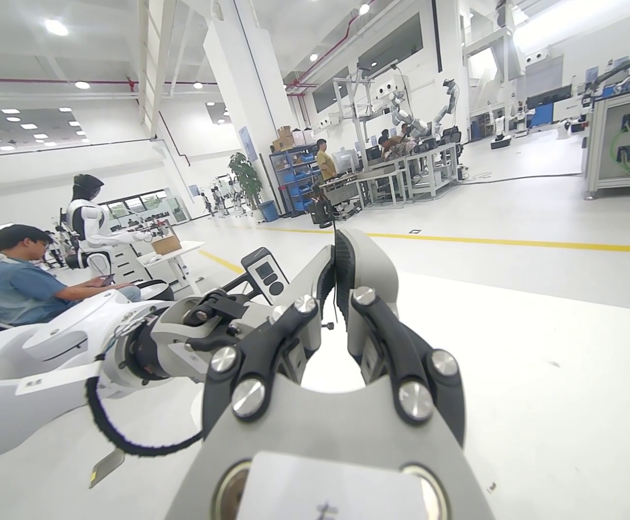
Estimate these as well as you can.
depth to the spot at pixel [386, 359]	7 cm
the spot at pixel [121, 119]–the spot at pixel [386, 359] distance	907 cm
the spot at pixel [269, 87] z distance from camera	487 cm
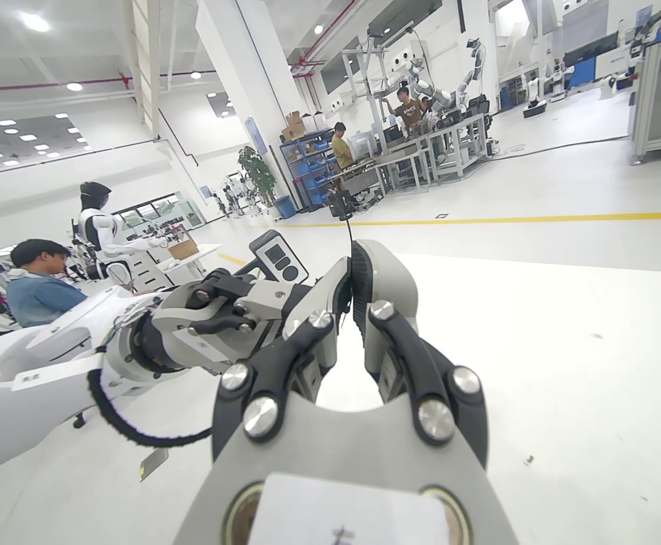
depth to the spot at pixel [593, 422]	25 cm
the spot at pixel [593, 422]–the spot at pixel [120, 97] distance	956 cm
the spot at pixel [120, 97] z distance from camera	602 cm
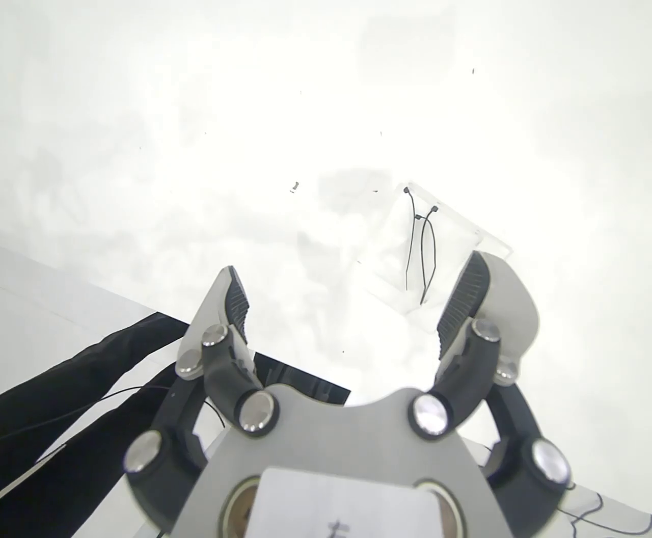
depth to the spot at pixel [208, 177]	23 cm
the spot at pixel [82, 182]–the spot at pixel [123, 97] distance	11 cm
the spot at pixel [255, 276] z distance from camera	25 cm
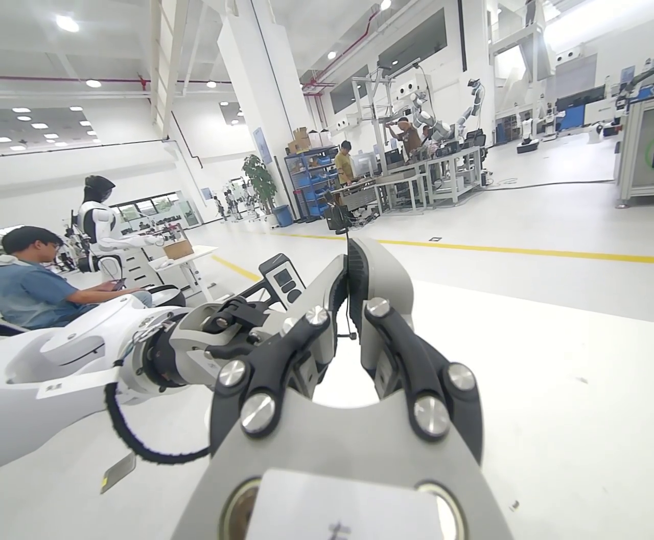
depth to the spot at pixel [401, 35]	570 cm
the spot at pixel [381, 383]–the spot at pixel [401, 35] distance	795 cm
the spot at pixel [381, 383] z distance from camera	9 cm
